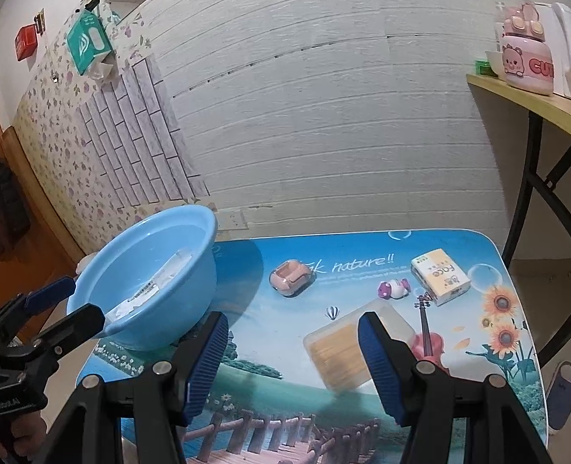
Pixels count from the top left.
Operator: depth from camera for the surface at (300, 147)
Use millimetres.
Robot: Around 758 mm.
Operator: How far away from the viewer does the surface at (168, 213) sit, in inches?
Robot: The depth is 16.1 in.
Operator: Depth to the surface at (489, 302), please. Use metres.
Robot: 0.218 m.
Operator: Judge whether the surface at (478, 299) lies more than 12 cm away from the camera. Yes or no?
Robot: Yes.
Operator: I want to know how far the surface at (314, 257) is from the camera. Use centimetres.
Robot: Close to 36.4 cm.
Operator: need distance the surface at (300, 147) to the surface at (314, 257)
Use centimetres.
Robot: It's about 48.9 cm.
